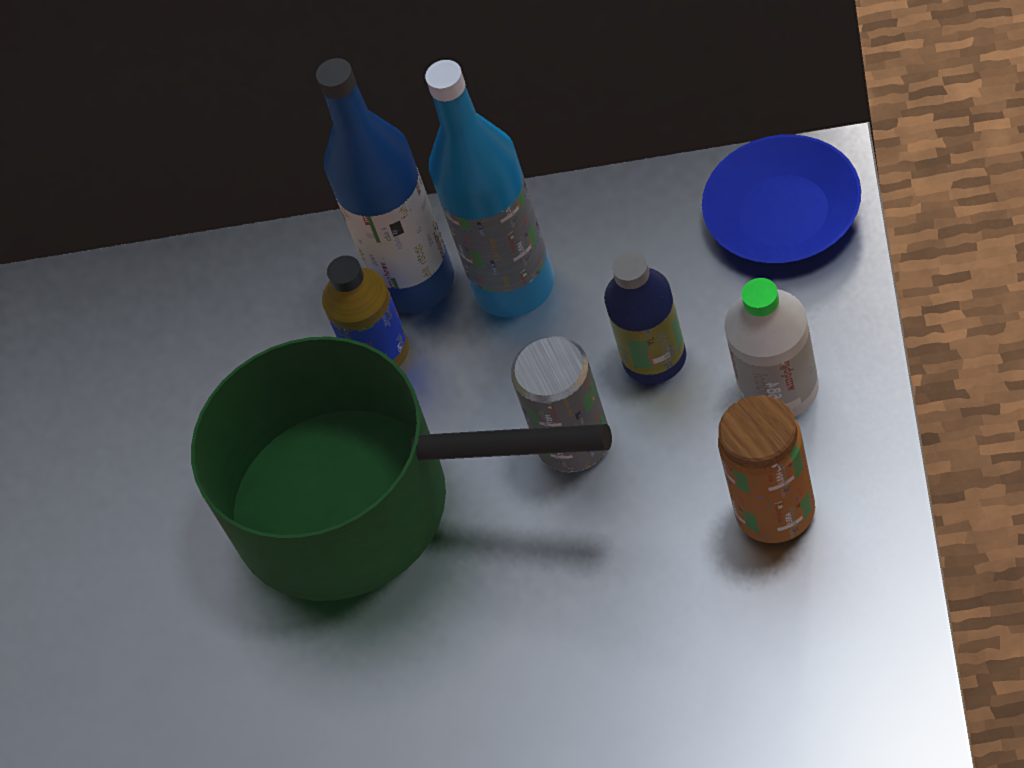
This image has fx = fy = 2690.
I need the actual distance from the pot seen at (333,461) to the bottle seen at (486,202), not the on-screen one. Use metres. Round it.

Roughly 0.3 m.

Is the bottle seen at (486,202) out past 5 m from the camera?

Nope.

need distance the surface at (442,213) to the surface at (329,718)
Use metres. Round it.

Roughly 0.5 m.

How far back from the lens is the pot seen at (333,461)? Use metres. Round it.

Roughly 2.4 m.

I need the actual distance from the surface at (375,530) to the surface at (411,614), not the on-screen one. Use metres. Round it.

Roughly 0.1 m.

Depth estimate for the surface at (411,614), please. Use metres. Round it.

Roughly 2.3 m.

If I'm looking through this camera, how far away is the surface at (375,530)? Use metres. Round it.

Roughly 2.2 m.

